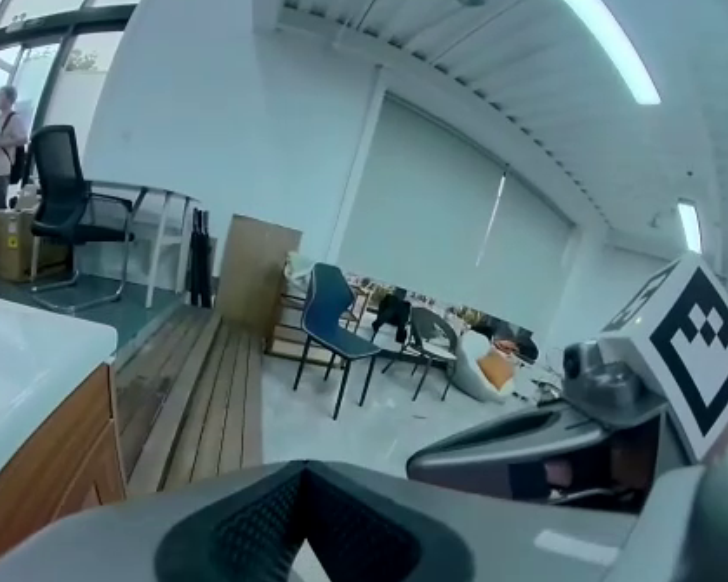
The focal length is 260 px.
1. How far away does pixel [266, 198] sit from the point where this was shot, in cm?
Pixel [266, 198] sits about 203.6 centimeters away.
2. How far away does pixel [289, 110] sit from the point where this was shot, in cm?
Pixel [289, 110] sits about 194.5 centimeters away.
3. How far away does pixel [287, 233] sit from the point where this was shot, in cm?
Pixel [287, 233] sits about 213.5 centimeters away.
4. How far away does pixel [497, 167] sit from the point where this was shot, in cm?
Pixel [497, 167] sits about 302.6 centimeters away.
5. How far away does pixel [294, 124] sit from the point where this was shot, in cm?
Pixel [294, 124] sits about 198.9 centimeters away.
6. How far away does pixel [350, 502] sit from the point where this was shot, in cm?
Pixel [350, 502] sits about 6.6 centimeters away.
